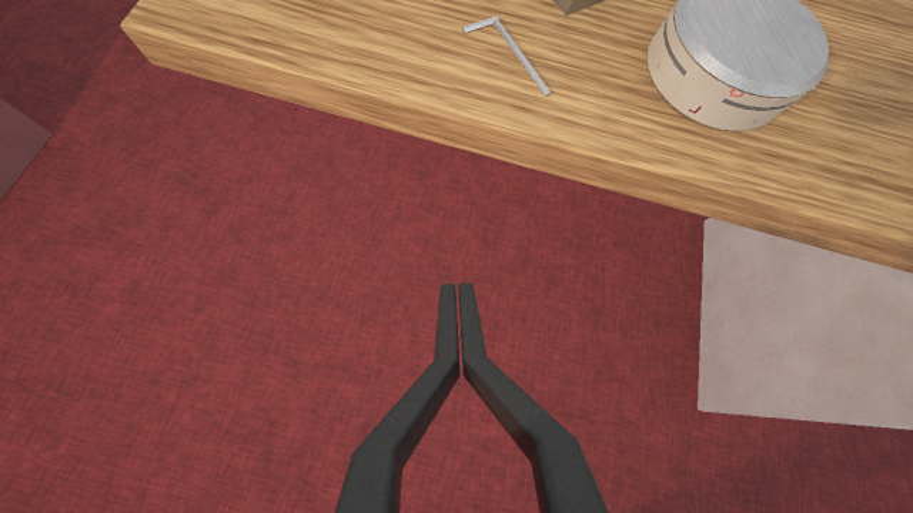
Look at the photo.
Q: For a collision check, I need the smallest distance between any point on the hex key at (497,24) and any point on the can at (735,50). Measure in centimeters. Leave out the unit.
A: 6.2
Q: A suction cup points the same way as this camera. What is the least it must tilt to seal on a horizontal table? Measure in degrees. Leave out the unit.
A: 20
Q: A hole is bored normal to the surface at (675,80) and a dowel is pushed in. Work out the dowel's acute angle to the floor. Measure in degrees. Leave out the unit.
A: 0
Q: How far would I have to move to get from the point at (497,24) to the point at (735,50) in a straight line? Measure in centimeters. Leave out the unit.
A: 12.8
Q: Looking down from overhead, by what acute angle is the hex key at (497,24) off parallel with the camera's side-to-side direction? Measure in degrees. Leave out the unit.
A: 62
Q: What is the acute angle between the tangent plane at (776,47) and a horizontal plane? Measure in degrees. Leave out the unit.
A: 0
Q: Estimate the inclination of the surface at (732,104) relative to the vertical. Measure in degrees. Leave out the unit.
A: 0
